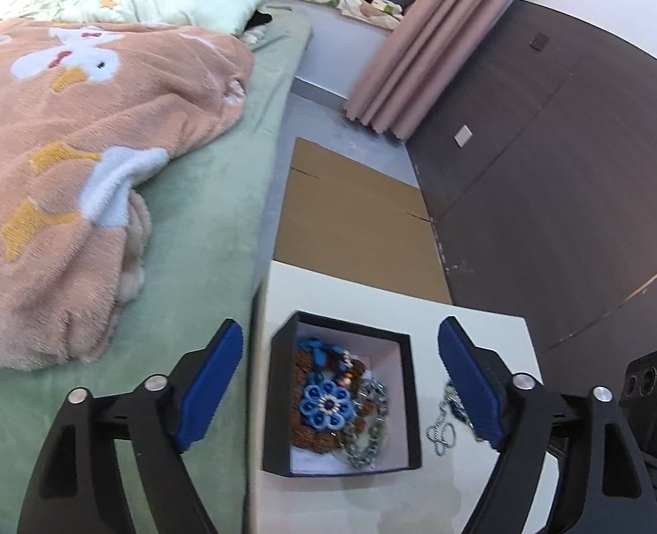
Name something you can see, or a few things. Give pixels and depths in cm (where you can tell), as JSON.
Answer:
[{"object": "black box", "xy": [285, 400], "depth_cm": 18.2}, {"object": "chain", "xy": [363, 424]}]

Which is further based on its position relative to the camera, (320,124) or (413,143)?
(413,143)

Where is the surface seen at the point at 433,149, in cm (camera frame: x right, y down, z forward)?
(55.9, -61.8, 145.2)

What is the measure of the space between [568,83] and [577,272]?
713 millimetres

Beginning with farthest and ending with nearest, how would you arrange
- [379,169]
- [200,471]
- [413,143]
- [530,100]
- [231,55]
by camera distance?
[413,143] > [379,169] > [530,100] > [231,55] > [200,471]

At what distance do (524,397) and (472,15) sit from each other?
170.8 centimetres

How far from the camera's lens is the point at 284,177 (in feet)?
3.559

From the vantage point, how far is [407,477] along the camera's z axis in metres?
0.233

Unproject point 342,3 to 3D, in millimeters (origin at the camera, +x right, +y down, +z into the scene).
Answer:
(58, -1300, 1081)

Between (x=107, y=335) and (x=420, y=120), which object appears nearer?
(x=107, y=335)

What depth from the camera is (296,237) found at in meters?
0.957

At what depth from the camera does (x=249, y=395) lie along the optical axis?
0.786 ft

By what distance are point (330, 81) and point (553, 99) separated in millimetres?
1167

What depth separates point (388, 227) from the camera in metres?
1.197

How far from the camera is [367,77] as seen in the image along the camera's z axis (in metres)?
1.318

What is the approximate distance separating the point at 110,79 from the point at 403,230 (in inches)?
45.59

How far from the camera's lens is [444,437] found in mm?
273

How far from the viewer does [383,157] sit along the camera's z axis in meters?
1.527
